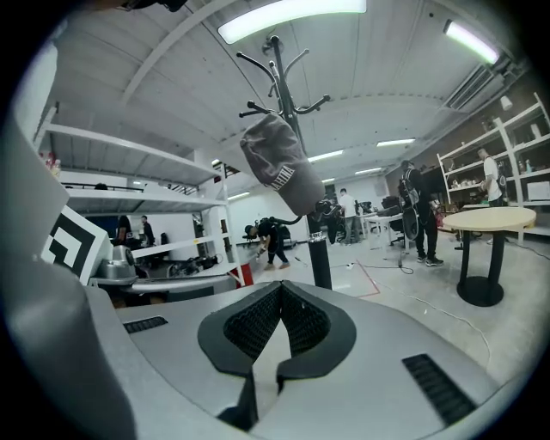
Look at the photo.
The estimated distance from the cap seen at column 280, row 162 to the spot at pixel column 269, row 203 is 4.56 m.
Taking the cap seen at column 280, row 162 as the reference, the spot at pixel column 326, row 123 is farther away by 1.90 m.
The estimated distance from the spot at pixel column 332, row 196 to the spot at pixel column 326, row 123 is 2.71 m.
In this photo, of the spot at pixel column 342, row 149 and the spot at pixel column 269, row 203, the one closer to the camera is the spot at pixel column 342, row 149.
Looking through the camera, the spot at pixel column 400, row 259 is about 1.66 m away.
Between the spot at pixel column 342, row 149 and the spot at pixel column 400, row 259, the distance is 3.20 m.
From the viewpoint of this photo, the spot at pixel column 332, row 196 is 4.48 m away.
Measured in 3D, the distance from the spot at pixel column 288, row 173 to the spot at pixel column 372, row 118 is 3.24 m.
